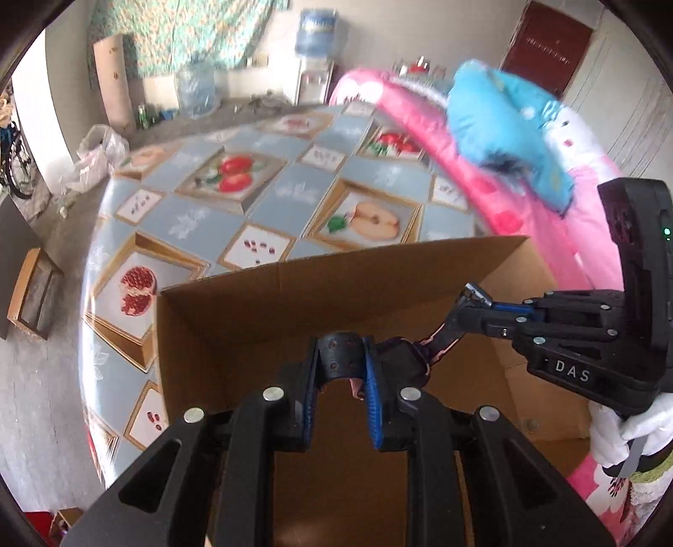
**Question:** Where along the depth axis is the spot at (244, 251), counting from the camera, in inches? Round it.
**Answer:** 10in or so.

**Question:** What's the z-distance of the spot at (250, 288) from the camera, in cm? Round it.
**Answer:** I'd estimate 15cm.

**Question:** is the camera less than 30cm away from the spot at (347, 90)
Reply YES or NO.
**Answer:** NO

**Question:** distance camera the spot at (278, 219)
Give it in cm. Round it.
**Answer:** The spot at (278, 219) sits about 29cm away.

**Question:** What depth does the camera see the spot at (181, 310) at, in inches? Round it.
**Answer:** About 5in from the camera.

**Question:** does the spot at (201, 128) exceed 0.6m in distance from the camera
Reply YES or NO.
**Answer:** YES

